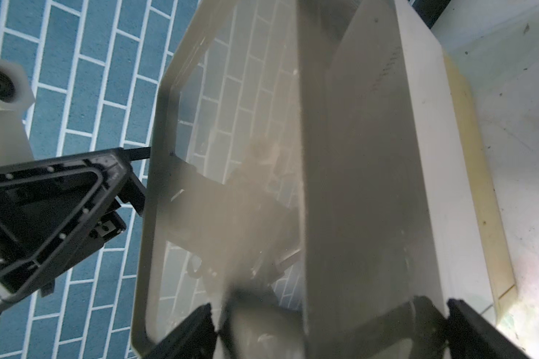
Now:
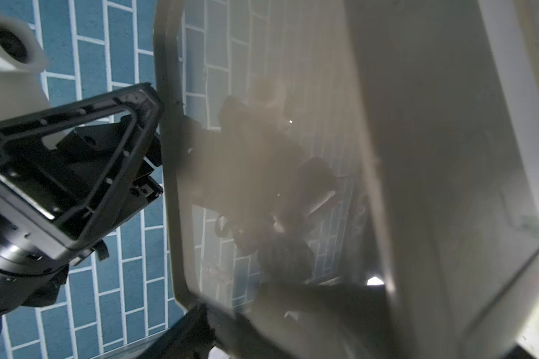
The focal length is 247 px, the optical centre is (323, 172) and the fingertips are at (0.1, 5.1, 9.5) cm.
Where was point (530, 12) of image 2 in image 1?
[477, 124]
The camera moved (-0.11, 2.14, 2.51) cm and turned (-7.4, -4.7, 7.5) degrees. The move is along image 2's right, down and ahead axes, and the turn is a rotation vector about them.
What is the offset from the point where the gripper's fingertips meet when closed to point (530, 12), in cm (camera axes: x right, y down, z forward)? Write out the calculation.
Match in image 1: (477, 124)
Lens distortion: small, but non-square pixels can throw off triangulation
Depth by eye ≈ 18.7 cm
Right of the camera ≈ 15.7 cm
Down from the camera ≈ -11.3 cm
Offset = (right, down, depth) − fingertips = (15.7, -11.3, 18.7) − (0.1, 5.1, 9.5) = (15.6, -16.4, 9.2) cm
Between the fingers? no
